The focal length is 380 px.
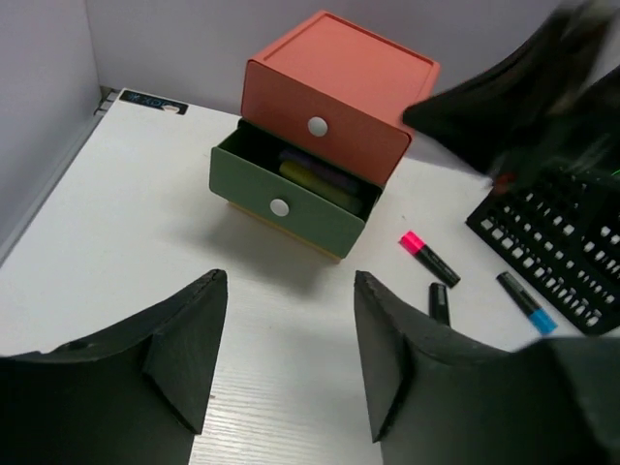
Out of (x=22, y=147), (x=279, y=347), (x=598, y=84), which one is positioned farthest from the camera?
(x=22, y=147)

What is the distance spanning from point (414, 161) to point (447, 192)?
91 millimetres

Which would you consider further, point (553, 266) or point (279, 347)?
point (553, 266)

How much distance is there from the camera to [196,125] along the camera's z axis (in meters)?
0.649

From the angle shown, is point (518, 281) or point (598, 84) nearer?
point (598, 84)

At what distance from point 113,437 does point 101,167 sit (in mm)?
551

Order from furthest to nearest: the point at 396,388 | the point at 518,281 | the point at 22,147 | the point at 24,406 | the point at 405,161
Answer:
the point at 405,161, the point at 518,281, the point at 22,147, the point at 396,388, the point at 24,406

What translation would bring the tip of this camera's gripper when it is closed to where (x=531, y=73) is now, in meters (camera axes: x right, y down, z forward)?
(0.136, -0.110, 0.065)

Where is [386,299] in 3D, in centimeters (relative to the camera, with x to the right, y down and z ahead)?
(2.4, 1.8, 10.9)

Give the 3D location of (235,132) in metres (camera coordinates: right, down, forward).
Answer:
(-0.078, -0.121, 0.443)

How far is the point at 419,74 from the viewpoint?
470mm

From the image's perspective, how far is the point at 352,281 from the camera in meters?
0.522

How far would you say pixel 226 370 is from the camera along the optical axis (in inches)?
15.94

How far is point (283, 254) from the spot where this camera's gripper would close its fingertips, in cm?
37.3

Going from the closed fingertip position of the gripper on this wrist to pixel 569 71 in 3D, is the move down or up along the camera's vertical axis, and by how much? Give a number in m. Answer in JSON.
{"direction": "up", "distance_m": 0.106}

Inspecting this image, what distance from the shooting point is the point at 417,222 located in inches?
24.99

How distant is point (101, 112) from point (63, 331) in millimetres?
411

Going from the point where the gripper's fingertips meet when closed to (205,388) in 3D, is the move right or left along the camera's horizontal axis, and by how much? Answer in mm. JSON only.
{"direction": "left", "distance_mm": 26}

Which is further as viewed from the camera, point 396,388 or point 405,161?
point 405,161

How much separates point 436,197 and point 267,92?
41.1cm

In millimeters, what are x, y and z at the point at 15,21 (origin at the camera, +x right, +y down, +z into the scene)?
(-333, -249, 438)

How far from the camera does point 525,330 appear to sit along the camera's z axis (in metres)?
0.546

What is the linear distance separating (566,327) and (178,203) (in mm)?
604

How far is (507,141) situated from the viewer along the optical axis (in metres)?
0.245

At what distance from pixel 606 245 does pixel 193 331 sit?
62.1 centimetres

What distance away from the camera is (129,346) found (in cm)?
7.4

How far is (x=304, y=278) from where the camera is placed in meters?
0.506
